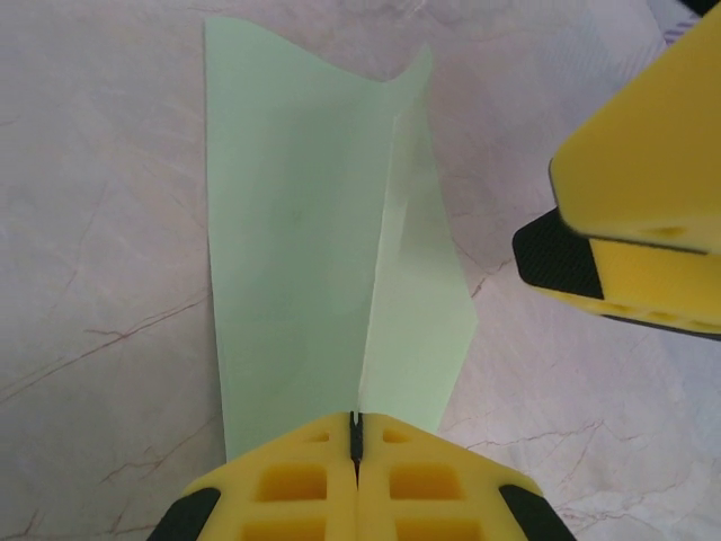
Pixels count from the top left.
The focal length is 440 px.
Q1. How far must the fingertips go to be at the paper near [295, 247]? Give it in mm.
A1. 61 millimeters

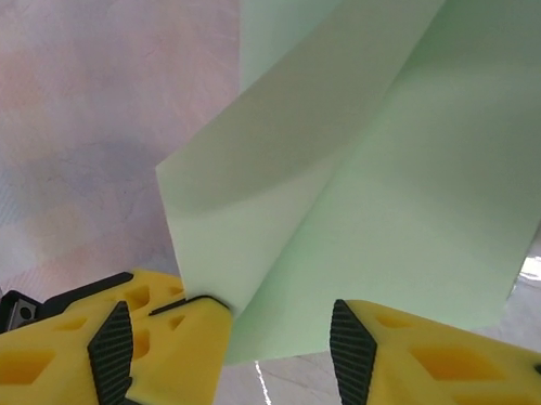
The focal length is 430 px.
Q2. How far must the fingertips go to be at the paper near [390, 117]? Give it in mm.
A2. 67 millimeters

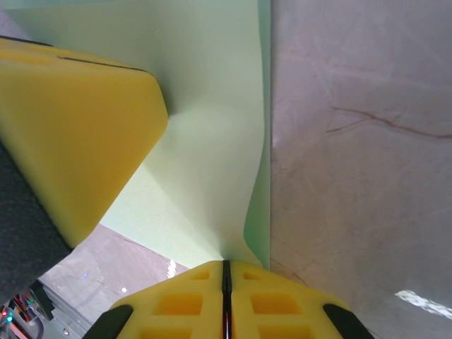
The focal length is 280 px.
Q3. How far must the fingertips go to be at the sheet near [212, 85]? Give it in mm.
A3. 61 millimeters

